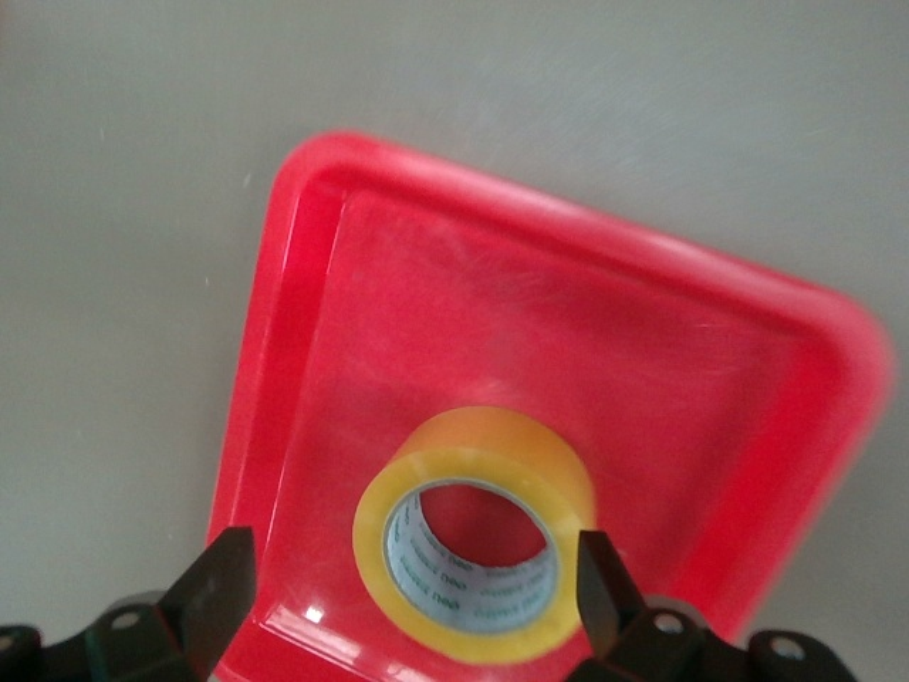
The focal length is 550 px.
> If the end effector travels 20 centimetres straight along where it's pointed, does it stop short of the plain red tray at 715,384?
No
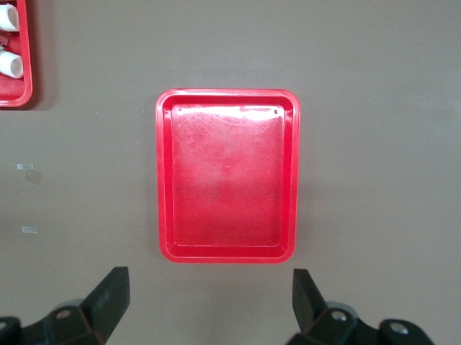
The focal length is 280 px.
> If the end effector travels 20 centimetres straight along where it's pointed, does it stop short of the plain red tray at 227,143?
Yes
